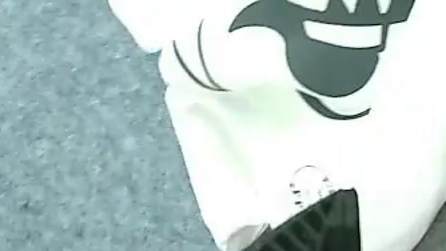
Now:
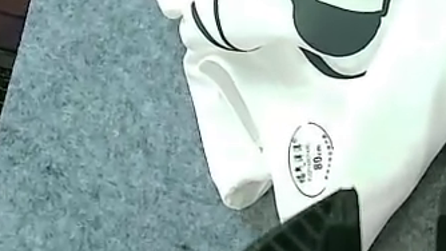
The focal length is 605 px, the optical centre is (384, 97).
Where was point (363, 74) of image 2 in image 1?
[364, 113]
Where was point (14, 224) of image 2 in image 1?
out of view
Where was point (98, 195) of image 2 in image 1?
[82, 234]
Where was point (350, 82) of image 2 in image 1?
[350, 122]
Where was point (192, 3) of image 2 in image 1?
[173, 42]
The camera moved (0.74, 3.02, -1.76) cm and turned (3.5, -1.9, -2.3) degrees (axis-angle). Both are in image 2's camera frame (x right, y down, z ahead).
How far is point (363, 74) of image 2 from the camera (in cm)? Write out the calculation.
Same point in image 1: (364, 113)
Lens distortion: small
Corrected for the turn = (364, 113) rotated by (-3.5, 1.9, 2.3) degrees = (383, 150)
Disparity in y = 150 − 74 = 76 px
Pixels from centre = 150 − 97 = 53 px
Depth = (focal length × move down − pixels from centre × move ahead) ÷ disparity = (605 × 3.02 − 53 × (-1.76)) ÷ 76 = (1827.1 − (-93.28)) ÷ 76 = 1920.38 ÷ 76 = 25.3 cm
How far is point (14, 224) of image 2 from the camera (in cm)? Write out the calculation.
Same point in image 1: out of view, so can't triangulate
Depth by eye ≈ 34.6 cm
